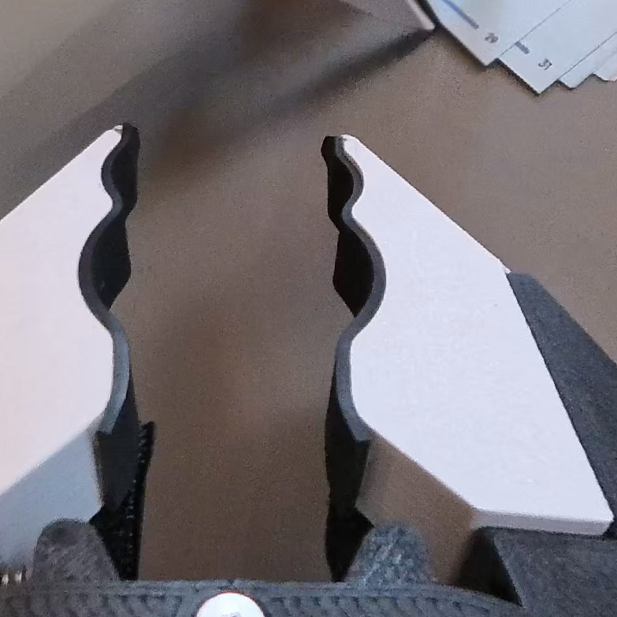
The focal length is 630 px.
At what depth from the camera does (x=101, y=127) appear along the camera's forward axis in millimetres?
275

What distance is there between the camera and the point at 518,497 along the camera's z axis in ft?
0.24

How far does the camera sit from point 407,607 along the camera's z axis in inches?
2.33

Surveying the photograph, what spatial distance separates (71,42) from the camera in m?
0.32

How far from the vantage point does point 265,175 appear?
0.21m

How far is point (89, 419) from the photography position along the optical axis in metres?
0.07

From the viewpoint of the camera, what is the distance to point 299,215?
19.6 centimetres
